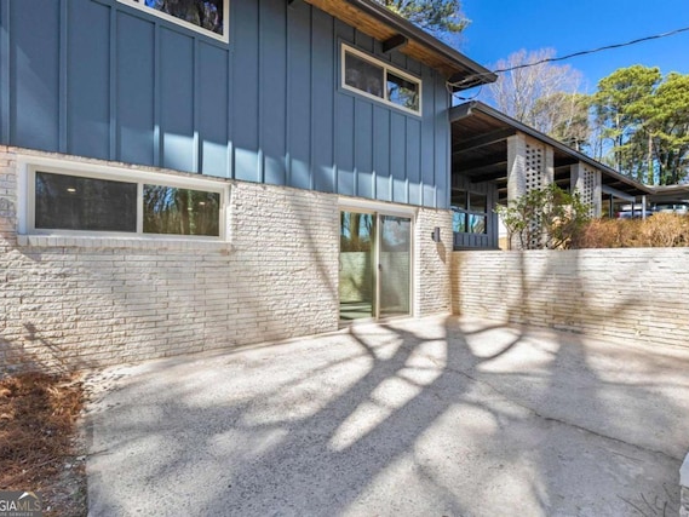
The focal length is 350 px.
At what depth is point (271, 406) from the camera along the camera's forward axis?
9.97 feet

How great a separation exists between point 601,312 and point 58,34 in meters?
7.83

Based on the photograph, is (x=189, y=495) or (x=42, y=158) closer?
(x=189, y=495)

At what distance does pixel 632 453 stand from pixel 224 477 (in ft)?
8.51

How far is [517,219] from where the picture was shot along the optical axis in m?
7.38

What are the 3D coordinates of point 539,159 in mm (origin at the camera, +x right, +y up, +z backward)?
(4832, 2458, -8648)

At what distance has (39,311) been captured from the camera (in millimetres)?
3622

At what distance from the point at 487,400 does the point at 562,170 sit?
1028 cm

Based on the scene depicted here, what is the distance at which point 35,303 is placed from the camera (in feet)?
11.8

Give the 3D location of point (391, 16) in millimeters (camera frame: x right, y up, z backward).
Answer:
(750, 3821, -5566)

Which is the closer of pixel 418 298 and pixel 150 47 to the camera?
pixel 150 47

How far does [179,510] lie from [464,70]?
8176 mm

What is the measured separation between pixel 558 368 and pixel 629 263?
2.41 meters

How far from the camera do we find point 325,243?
18.9 ft

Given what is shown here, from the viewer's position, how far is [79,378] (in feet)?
12.1

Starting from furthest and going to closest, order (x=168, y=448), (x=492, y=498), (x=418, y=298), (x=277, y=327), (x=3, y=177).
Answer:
(x=418, y=298) → (x=277, y=327) → (x=3, y=177) → (x=168, y=448) → (x=492, y=498)

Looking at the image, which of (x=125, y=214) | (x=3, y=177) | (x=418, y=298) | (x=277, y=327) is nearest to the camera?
(x=3, y=177)

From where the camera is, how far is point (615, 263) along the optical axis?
17.5ft

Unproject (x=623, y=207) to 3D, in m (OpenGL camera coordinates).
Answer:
(14.48, 2.64, -18.05)

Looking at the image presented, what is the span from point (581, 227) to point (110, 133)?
24.3 ft

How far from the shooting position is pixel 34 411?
116 inches

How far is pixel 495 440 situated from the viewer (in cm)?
247

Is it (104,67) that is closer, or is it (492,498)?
(492,498)
